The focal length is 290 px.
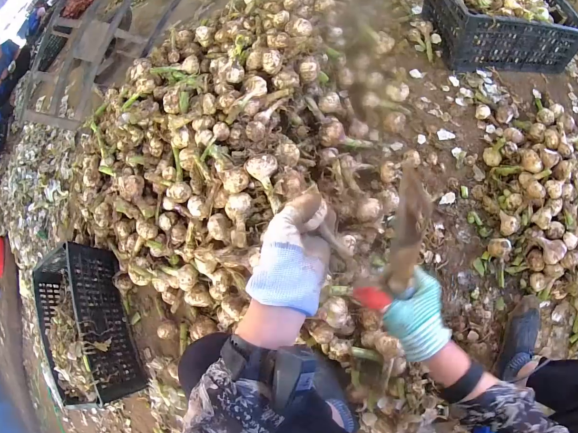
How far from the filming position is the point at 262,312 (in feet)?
0.882

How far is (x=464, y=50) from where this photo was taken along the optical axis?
575 mm

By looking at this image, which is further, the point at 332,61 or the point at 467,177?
the point at 332,61

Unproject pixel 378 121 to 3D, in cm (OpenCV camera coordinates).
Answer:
(20.3, -23.1, 65.3)

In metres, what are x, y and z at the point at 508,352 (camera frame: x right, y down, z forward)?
(0.446, 0.296, 0.441)

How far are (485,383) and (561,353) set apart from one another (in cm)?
51.5

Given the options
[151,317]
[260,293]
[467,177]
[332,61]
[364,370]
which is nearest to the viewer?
[260,293]

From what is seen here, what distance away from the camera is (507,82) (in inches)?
24.19

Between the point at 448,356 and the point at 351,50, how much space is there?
727 millimetres

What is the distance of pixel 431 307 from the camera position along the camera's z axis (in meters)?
0.273

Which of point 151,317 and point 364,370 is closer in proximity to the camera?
point 364,370

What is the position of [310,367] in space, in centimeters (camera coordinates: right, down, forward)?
(1.2, 12.8, 22.7)

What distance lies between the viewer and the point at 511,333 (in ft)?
1.494

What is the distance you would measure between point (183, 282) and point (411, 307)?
0.510 metres

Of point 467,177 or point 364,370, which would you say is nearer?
point 364,370

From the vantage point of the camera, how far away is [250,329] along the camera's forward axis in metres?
0.265

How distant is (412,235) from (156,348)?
740 millimetres

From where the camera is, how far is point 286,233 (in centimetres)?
28.0

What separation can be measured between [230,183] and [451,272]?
1.638ft

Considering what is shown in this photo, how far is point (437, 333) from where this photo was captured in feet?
0.864

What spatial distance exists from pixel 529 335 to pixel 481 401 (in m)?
0.384

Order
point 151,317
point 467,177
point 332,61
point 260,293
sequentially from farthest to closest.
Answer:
point 151,317 → point 332,61 → point 467,177 → point 260,293

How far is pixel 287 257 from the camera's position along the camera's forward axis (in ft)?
0.903
